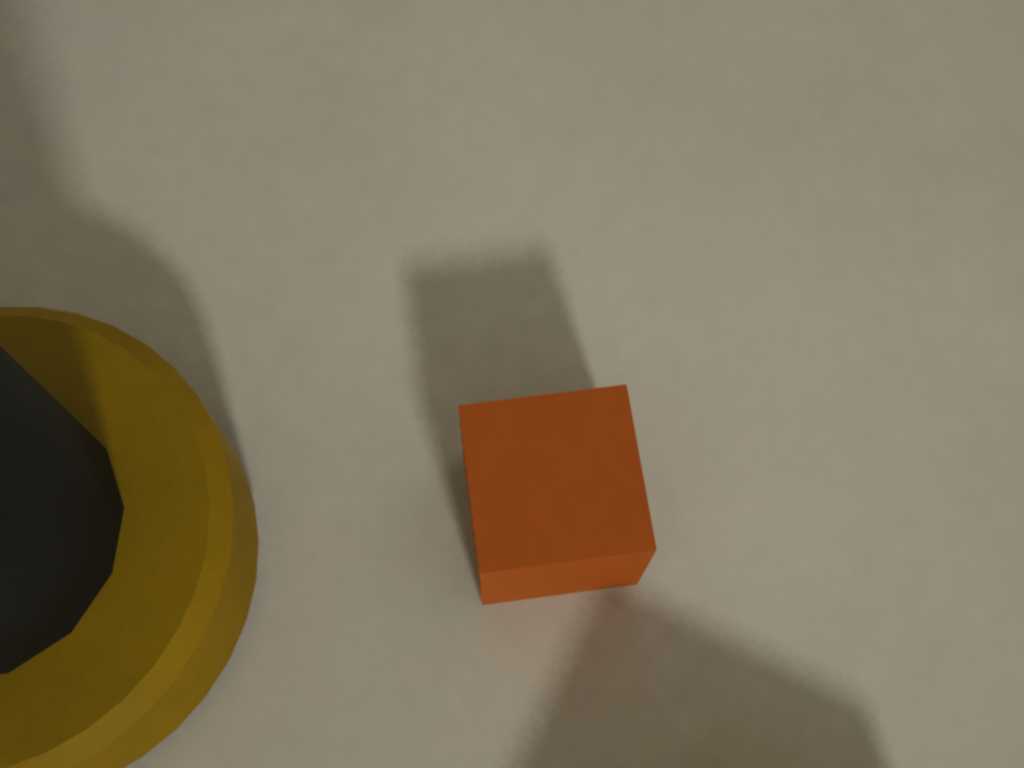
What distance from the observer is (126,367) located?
0.251 metres

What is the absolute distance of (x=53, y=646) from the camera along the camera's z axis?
23.0 centimetres

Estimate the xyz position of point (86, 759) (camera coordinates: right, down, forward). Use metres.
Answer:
(-0.082, 0.073, 0.227)

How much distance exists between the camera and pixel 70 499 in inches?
8.31

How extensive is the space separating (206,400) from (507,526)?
91mm

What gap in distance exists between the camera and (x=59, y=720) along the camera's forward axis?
22.5 cm

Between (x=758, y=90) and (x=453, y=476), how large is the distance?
0.135 m

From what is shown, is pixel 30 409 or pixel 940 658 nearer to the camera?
pixel 30 409

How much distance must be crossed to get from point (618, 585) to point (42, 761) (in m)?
0.125

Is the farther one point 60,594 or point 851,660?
point 851,660

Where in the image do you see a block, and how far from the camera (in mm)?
(556, 494), 241 mm

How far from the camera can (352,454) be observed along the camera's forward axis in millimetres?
281

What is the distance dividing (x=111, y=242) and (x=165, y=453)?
8.2 centimetres

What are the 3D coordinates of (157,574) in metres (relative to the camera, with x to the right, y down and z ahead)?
(-0.071, 0.038, 0.235)

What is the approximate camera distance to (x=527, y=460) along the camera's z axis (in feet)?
0.798

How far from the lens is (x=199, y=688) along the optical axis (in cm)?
25.0

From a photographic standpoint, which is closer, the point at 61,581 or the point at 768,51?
the point at 61,581

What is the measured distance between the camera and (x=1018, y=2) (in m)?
0.330
